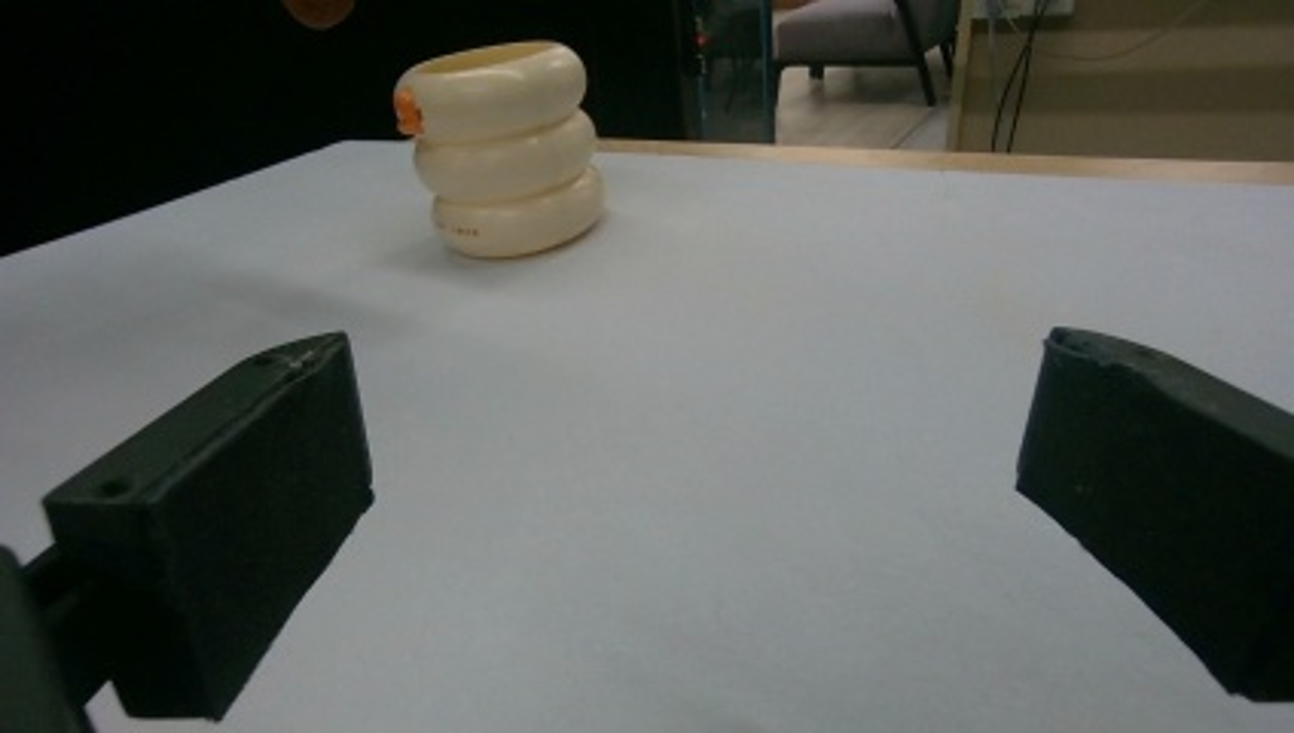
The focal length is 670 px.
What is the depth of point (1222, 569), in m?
0.067
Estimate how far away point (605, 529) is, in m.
0.196
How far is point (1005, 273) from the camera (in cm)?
28.6
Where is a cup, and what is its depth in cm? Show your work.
Position in the image: (505, 145)
Opposite edges: (416, 167), (596, 134)
Apparent size = sqrt((596 - 416)^2 + (167 - 134)^2) = 183 px
Real size ≈ 9.9 cm
Distance from the camera = focal length * real size / apparent size = 670 * 9.9 / 183 = 36.2 cm
